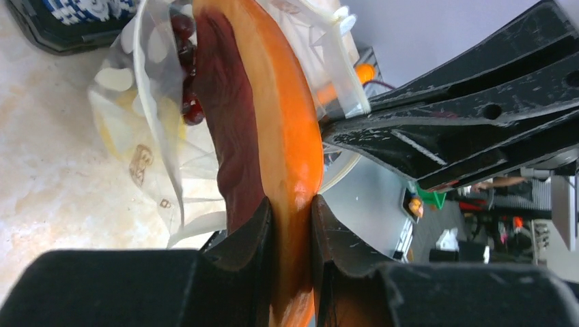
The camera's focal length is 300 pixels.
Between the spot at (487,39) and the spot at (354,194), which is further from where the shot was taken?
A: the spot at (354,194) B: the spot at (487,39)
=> A
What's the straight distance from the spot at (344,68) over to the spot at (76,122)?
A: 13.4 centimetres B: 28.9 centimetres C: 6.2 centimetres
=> B
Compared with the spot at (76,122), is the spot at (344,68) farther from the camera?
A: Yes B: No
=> B
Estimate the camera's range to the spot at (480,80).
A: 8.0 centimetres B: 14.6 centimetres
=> B
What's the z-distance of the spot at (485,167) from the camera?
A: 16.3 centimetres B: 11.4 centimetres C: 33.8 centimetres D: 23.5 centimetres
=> A
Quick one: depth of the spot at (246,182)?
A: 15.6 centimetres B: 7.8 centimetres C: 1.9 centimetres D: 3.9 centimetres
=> A
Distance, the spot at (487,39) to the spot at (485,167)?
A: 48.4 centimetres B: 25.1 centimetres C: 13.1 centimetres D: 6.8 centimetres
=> D
